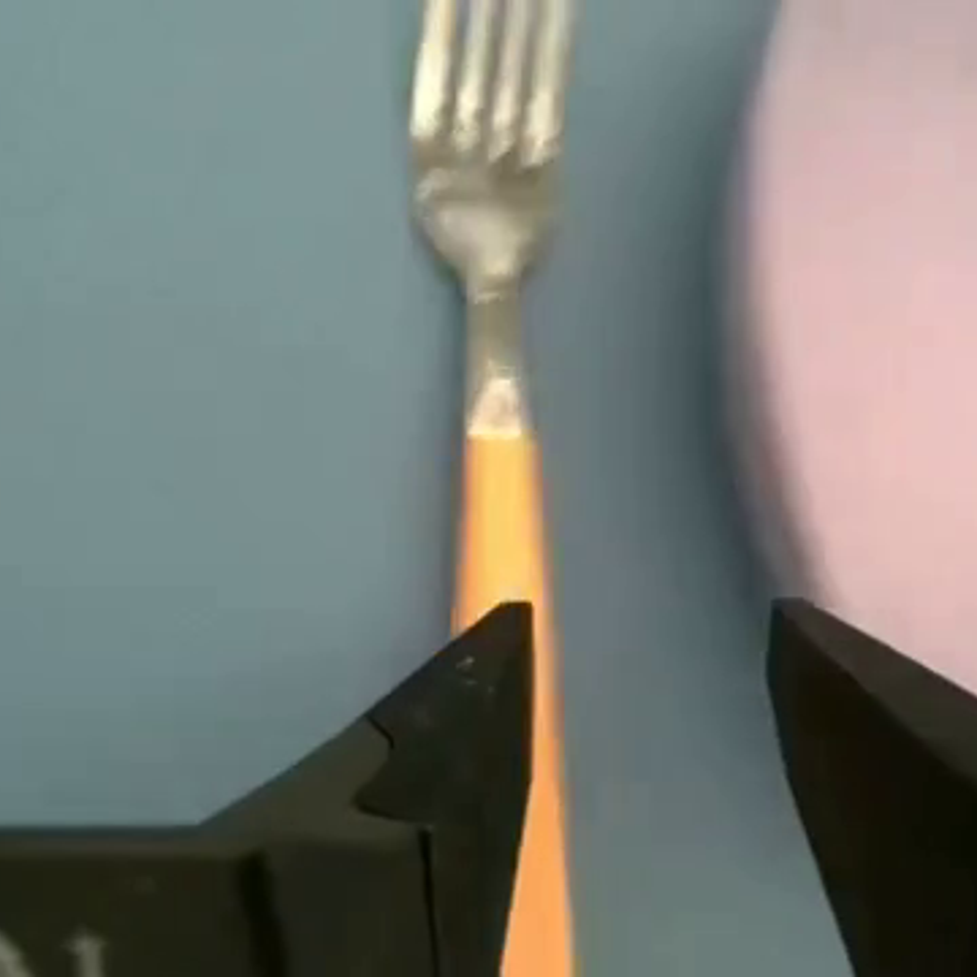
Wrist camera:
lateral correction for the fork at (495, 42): 2.3 cm to the left
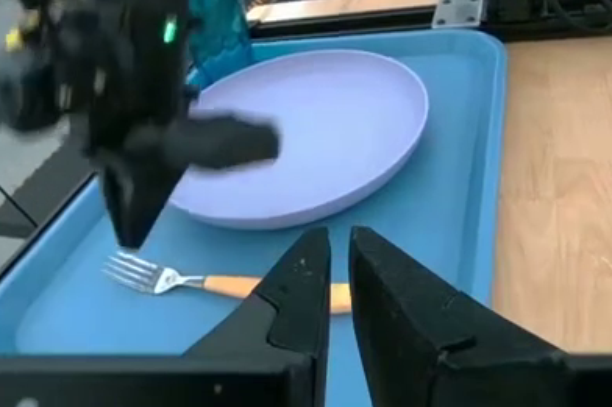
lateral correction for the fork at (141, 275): 13.0 cm to the left
